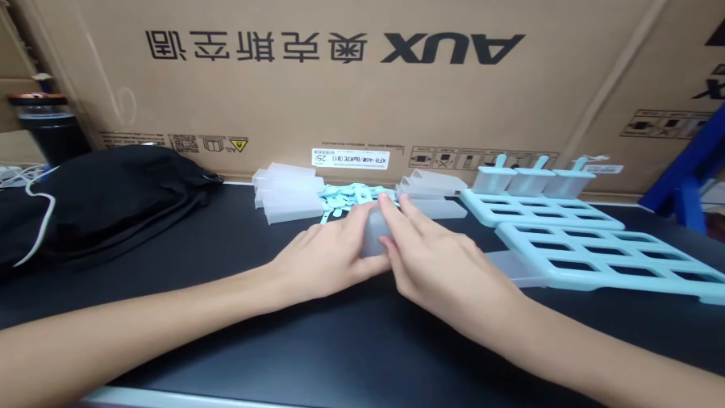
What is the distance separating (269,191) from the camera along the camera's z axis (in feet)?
1.327

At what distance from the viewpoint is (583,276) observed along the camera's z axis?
0.330 metres

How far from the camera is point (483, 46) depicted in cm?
35.0

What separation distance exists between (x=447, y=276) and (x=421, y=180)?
0.302 meters

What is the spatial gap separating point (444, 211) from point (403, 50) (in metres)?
0.329

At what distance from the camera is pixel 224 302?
0.681ft

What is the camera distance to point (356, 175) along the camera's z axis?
19.69 inches

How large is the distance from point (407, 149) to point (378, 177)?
0.299 ft

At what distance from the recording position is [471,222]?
43.8cm

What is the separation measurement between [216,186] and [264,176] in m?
0.103

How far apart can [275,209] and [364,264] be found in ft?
0.628

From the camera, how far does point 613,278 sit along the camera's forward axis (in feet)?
1.098

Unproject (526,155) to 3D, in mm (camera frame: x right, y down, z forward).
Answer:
(287, -117, 478)

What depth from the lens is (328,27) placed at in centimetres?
88.6

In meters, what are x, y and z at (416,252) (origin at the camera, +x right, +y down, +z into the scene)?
(0.039, 0.046, 0.210)

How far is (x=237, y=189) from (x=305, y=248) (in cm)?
31.3

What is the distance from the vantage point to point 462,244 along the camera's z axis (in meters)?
0.220

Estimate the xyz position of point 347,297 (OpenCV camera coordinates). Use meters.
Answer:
(-0.016, 0.117, 0.270)
